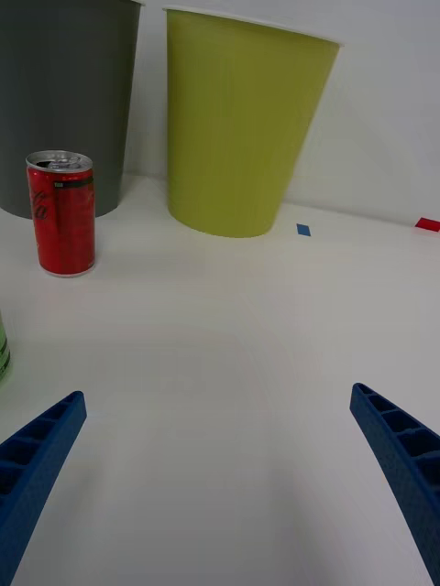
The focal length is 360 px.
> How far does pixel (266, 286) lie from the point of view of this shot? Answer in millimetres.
Approx. 389 mm.
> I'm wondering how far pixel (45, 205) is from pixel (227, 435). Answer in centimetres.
Approx. 23.4 cm.
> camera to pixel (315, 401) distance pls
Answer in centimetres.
Approx. 27.1 cm.
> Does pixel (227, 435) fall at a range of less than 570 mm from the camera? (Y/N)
Y.
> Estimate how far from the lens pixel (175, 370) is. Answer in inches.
Approx. 10.7 in.
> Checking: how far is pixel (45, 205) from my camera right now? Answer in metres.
Approx. 0.298 m.
